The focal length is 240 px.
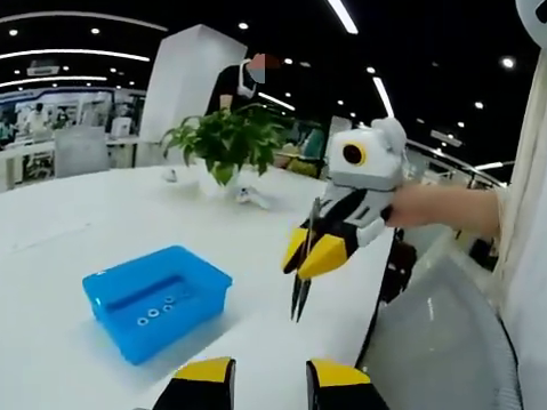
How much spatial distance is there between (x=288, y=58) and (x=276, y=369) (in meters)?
4.31

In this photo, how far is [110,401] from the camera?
12.9 centimetres

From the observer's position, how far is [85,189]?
64.9 cm

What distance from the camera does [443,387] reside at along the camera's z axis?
0.14 metres

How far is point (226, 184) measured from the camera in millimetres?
783

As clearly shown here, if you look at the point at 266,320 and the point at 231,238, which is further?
the point at 231,238

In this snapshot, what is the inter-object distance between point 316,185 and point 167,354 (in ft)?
4.62

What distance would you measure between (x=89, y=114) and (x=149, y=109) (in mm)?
875

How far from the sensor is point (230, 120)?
0.72m

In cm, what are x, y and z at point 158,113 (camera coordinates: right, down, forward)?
(-148.4, -124.8, 275.1)

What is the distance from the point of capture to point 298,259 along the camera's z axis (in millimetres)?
211

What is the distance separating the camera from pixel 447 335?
0.20m

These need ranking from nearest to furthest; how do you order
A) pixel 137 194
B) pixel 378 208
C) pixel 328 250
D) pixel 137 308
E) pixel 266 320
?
1. pixel 328 250
2. pixel 378 208
3. pixel 137 308
4. pixel 266 320
5. pixel 137 194

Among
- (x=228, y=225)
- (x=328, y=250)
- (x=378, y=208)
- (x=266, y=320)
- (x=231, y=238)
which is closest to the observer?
(x=328, y=250)

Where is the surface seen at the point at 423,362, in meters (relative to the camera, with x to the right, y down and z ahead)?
(0.180, 0.178, 0.199)

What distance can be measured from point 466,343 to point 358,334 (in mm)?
174

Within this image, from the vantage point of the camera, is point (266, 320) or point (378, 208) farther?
point (266, 320)

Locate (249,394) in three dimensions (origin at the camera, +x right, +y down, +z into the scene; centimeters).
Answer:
(-2.5, 19.0, 18.8)

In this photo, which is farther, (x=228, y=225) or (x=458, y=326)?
(x=228, y=225)

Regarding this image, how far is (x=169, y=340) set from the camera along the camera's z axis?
8.75 inches

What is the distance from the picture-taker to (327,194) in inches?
10.84

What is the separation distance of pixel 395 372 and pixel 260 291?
0.24 metres

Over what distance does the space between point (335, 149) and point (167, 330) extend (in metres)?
0.27
